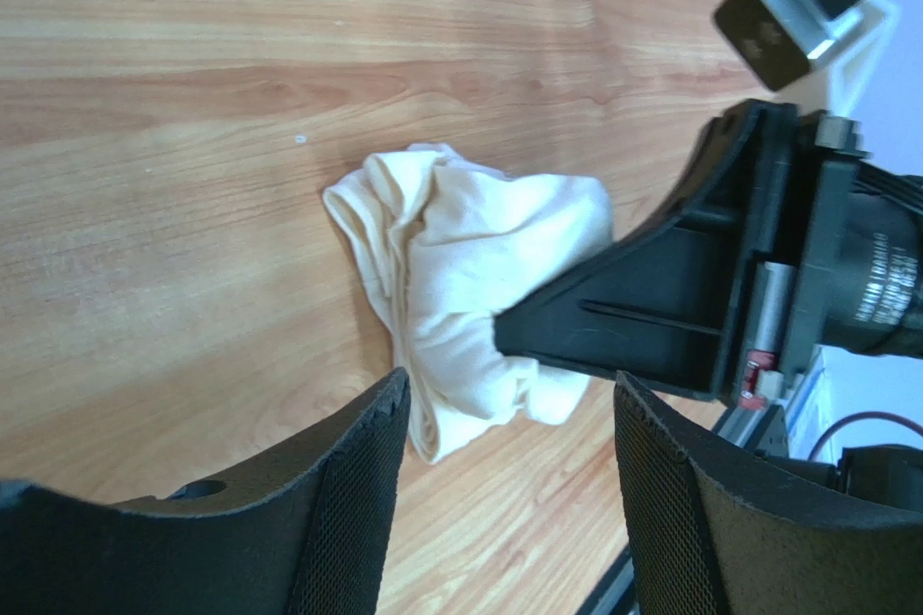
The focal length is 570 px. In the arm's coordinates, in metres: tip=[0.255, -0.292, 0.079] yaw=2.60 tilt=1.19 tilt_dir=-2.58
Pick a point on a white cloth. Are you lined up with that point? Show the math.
White cloth: at (464, 233)
Where the gripper would land if lowered straight down: (356, 379)
Gap right in the picture ≈ 0.016 m
Gap up in the picture ≈ 0.048 m
Picture right, in the arm's axes = (cos(yaw), sin(yaw)) = (cos(2.60), sin(2.60)) = (-0.857, 0.516)
Picture up, in the arm's axes = (-sin(yaw), cos(yaw)) = (-0.516, -0.857)
Move = gap right × picture right + gap up × picture up = 0.016 × (-0.857, 0.516) + 0.048 × (-0.516, -0.857) = (-0.038, -0.033) m
New position = tip + move = (0.255, -0.292) + (-0.038, -0.033) = (0.217, -0.325) m
Length of the move = √((-0.038)² + (-0.033)²) = 0.050 m
Lined up (within 0.02 m)? 0.050 ≥ 0.02, so no
